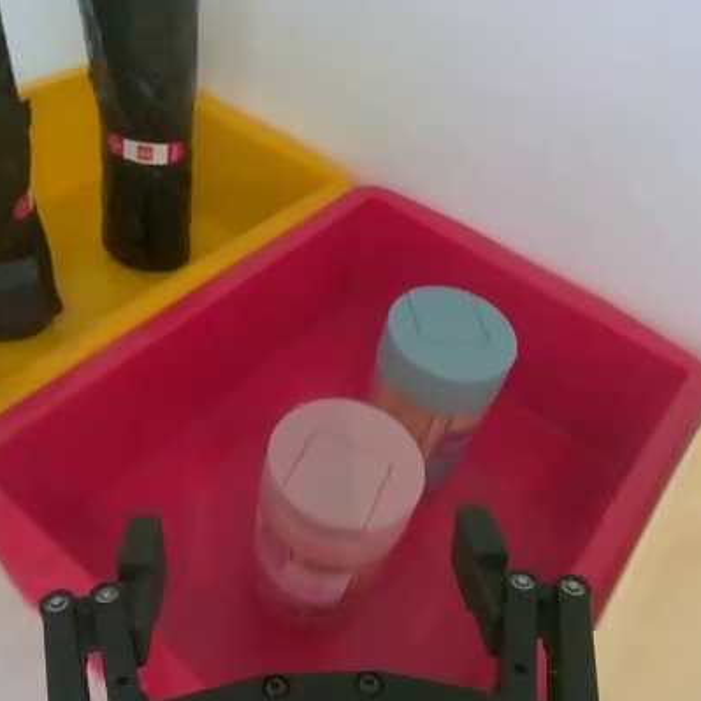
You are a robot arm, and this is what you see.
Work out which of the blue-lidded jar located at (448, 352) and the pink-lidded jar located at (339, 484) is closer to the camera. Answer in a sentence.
When the blue-lidded jar located at (448, 352) and the pink-lidded jar located at (339, 484) are compared by distance to the camera, the closer is the pink-lidded jar.
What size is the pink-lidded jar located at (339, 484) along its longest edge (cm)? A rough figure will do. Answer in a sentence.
Taking its longest dimension, the pink-lidded jar located at (339, 484) measures about 7 cm.
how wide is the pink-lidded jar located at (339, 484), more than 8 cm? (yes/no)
no
